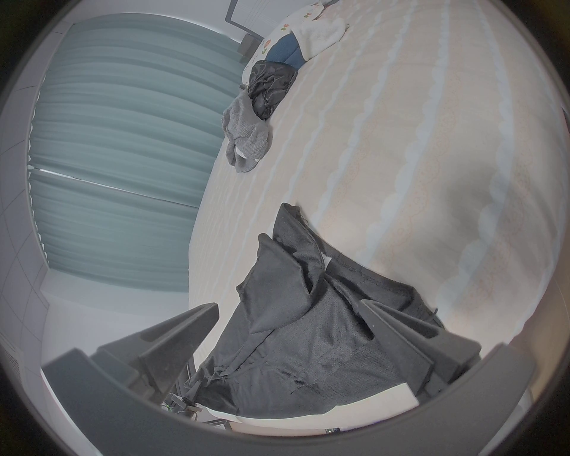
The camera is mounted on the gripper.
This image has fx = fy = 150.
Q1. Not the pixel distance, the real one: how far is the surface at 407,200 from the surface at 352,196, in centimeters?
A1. 5.5 centimeters

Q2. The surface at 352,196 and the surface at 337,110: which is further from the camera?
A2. the surface at 337,110

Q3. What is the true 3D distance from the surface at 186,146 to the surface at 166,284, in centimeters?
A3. 197.0 centimeters

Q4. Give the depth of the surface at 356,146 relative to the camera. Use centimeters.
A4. 15.4 centimeters

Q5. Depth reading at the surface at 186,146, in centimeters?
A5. 119.0 centimeters

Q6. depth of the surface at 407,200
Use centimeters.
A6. 10.7 centimeters

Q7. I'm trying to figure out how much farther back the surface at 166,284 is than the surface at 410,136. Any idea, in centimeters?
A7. 178.4 centimeters

